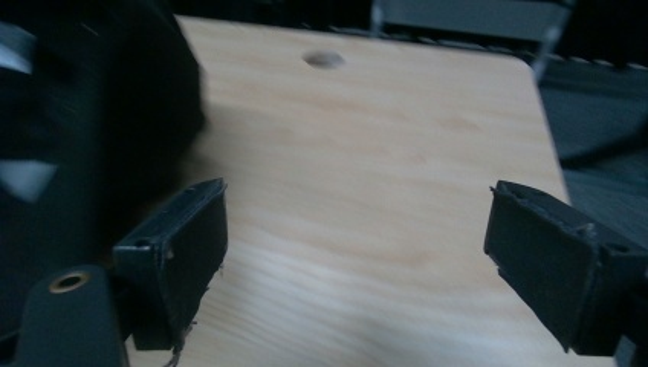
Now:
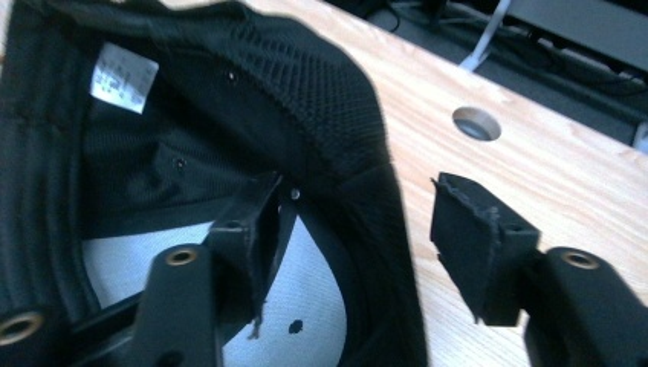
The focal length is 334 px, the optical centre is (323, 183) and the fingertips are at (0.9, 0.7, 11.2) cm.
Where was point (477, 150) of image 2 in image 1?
[327, 74]
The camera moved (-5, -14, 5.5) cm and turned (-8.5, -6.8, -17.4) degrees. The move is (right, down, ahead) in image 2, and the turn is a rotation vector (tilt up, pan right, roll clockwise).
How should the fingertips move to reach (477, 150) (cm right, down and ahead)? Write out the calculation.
Match in image 1: (327, 74)
Lens distortion: small
Without the rotation = (327, 74) rotated by (8.5, 6.8, 17.4) degrees = (411, 28)
Shift in y = 28 - 150 = -122 px
Pixels from centre = 28 - 183 = -155 px
Depth = (focal length × move down - pixels from centre × move ahead) / shift = (334 × (-14) - (-155) × 5.5) / (-122) = (-4676 - (-852.5)) / (-122) = -3823.5 / (-122) = 31.3 cm
Right of the camera = (x - centre x) × depth / focal length = (477 - 323) × 31.3 / 334 = 14.4 cm
Down from the camera = (y - centre y) × depth / focal length = (150 - 183) × 31.3 / 334 = -3.1 cm
Offset = (right, down, depth) - fingertips = (14.4, -3.1, 31.3) - (0.9, 0.7, 11.2) = (13.5, -3.8, 20.1) cm
If I closed now, would that point be between the fingertips? no
